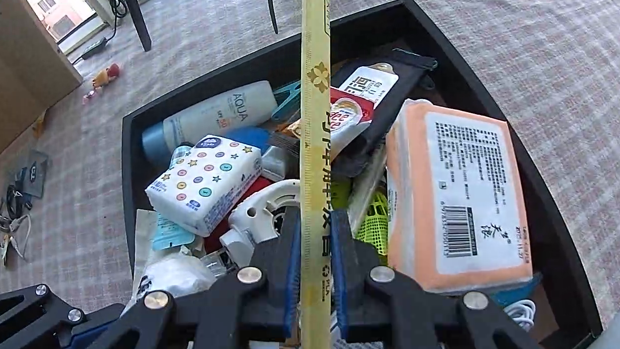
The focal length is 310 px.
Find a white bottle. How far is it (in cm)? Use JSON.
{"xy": [246, 106], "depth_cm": 27.3}
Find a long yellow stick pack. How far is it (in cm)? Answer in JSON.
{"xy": [316, 61], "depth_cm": 12.6}
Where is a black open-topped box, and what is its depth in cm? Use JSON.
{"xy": [399, 23], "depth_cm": 28.4}
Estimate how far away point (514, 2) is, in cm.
30.8
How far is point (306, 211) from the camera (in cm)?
11.2
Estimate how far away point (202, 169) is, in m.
0.194
